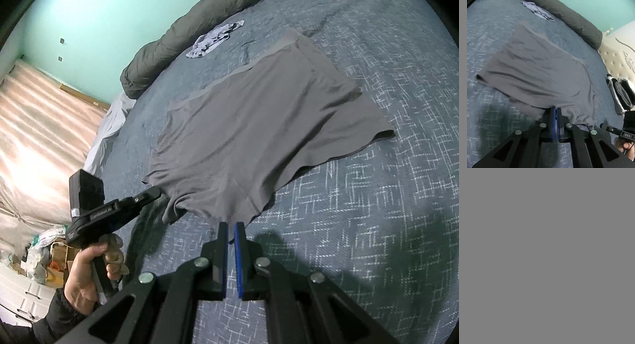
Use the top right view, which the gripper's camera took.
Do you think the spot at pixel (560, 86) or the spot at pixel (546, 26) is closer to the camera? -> the spot at pixel (560, 86)
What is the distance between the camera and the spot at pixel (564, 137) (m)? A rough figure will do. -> The depth is 0.06 meters.
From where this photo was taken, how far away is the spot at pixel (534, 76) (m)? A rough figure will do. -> It's roughly 0.14 meters from the lens.
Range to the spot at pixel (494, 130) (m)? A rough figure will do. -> Somewhere near 0.06 meters.
